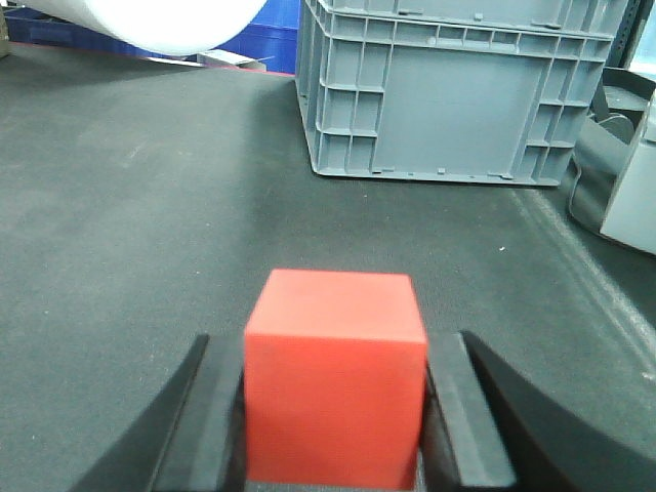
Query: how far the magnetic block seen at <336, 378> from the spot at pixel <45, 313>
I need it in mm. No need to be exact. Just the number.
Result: 433
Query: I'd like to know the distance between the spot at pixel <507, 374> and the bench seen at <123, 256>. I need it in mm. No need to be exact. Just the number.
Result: 500
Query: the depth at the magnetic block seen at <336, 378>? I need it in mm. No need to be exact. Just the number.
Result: 91
